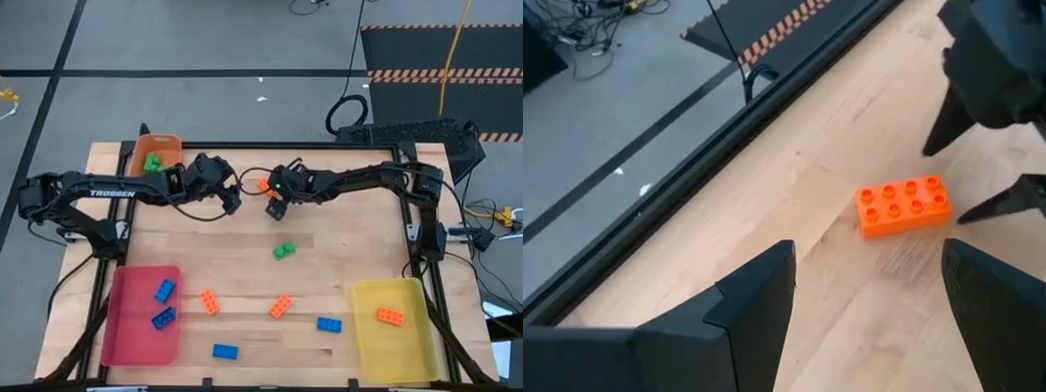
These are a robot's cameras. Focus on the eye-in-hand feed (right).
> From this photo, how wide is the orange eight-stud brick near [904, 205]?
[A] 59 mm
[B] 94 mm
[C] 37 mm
C
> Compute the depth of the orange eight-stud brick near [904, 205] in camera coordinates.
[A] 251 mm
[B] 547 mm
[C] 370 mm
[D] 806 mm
A
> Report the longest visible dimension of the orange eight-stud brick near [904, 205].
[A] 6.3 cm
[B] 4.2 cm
A
